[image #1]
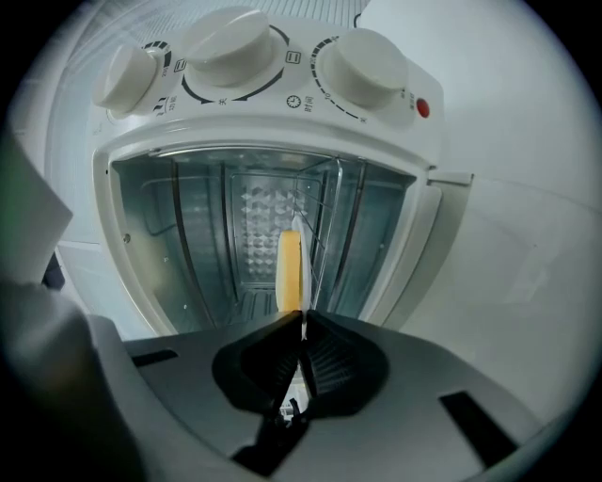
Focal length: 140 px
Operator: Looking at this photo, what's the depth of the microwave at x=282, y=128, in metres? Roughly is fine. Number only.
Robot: 0.06
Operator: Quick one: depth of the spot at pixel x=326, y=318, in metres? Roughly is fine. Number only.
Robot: 0.09
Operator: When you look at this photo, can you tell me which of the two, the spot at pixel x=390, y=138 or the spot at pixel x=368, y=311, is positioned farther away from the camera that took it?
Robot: spot at pixel x=368, y=311
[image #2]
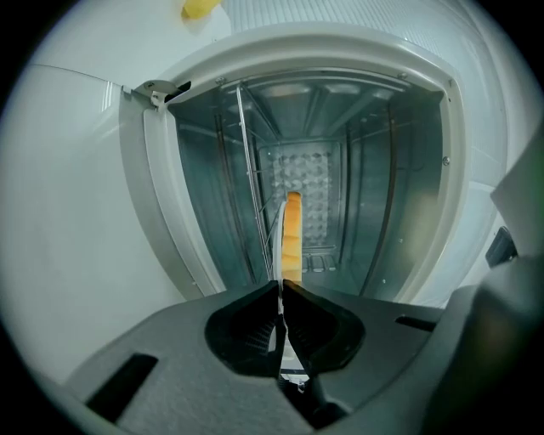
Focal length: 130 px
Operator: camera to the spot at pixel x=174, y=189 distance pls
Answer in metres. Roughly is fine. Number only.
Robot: 0.08
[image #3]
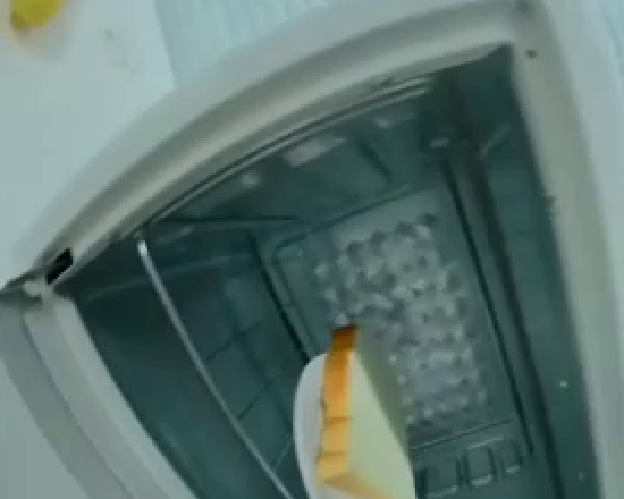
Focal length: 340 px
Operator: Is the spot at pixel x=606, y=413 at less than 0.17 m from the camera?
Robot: yep
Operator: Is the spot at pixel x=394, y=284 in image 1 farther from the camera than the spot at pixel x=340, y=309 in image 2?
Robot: yep
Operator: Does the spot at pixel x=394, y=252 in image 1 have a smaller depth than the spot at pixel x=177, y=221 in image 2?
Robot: nope
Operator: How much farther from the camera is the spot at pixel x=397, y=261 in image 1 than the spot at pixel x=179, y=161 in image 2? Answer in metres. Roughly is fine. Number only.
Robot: 0.03
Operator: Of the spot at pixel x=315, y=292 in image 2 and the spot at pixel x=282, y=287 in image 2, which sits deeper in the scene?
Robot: spot at pixel x=282, y=287 in image 2
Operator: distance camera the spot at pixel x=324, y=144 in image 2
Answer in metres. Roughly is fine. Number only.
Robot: 0.25
